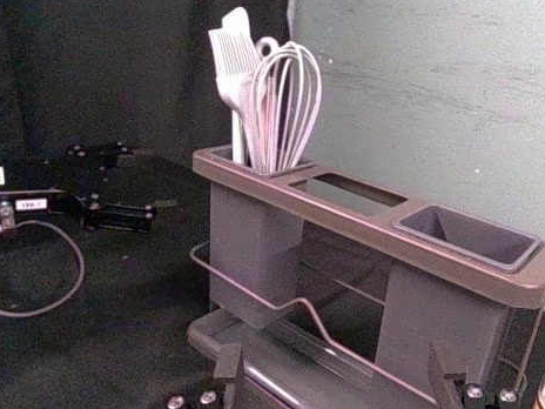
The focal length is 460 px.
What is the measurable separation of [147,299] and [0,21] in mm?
520

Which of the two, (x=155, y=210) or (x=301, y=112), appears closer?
(x=301, y=112)

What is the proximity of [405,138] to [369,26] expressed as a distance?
0.717 ft

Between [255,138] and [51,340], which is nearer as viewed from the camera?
[255,138]

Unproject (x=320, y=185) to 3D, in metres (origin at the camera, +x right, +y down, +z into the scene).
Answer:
(0.032, -0.013, 0.307)

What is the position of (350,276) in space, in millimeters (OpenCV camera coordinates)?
(86, 79, 507)

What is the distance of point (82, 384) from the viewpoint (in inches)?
13.46

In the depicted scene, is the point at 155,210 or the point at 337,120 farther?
the point at 337,120

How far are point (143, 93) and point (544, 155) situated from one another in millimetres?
705

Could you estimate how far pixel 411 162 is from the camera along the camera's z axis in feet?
2.797

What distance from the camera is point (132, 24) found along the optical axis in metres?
0.813

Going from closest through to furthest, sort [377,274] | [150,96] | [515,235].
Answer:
[515,235] → [377,274] → [150,96]

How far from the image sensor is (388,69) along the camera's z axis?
83.4cm

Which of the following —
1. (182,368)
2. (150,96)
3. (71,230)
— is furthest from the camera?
(150,96)

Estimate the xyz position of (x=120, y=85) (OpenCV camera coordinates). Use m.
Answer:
(-0.274, -0.216, 0.846)

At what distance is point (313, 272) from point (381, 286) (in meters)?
0.076

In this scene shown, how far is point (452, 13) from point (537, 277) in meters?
0.661

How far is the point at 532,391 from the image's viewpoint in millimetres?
361

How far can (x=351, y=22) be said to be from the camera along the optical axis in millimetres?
858

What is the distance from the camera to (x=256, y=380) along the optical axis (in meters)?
0.338

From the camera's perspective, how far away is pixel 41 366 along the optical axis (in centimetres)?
35.6

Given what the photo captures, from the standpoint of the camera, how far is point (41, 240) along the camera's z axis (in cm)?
53.3

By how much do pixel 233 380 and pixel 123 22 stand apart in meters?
0.797
